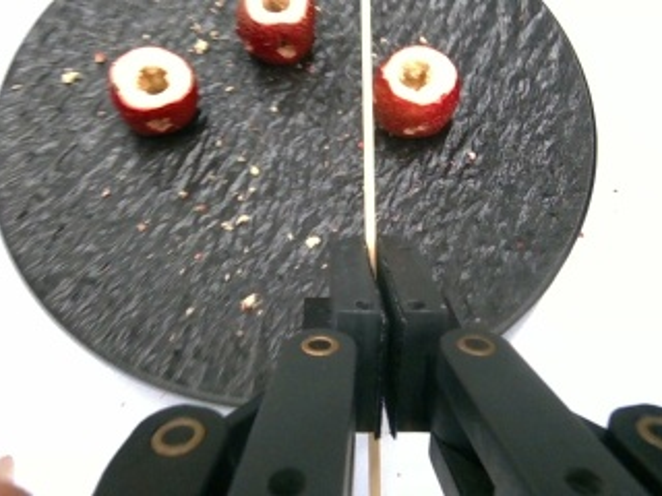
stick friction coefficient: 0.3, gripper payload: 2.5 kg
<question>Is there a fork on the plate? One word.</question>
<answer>No</answer>
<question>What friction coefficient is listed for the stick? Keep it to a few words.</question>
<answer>0.3</answer>
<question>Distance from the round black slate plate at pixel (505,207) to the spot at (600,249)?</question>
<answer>43 millimeters.</answer>
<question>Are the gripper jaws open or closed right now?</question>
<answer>Closed on the stick</answer>
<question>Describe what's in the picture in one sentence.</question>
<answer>A black gripper holds a thin wooden stick over a round black textured plate with three cored red fruits and scattered crumbs on it.</answer>
